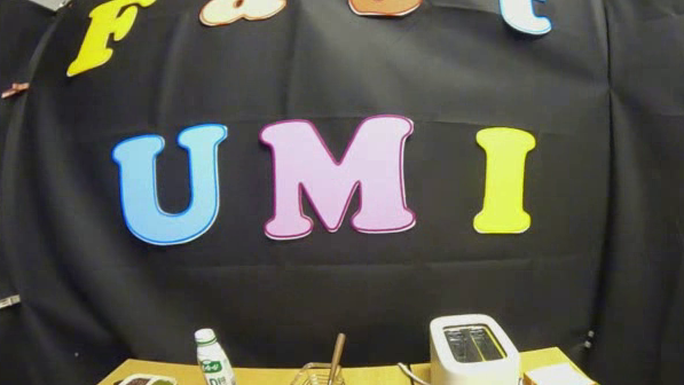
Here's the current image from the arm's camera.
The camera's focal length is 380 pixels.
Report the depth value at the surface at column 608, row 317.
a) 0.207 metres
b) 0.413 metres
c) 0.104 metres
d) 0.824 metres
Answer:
d
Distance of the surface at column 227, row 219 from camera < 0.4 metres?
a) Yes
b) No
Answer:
b
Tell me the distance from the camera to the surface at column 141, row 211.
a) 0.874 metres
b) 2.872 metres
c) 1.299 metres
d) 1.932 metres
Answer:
a
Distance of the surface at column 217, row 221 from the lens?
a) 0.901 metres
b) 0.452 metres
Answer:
a
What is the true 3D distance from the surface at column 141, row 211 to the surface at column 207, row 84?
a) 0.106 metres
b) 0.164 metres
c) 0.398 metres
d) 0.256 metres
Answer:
c
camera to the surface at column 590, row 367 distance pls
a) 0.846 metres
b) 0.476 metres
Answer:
a
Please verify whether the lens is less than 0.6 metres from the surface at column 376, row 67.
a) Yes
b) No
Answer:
b
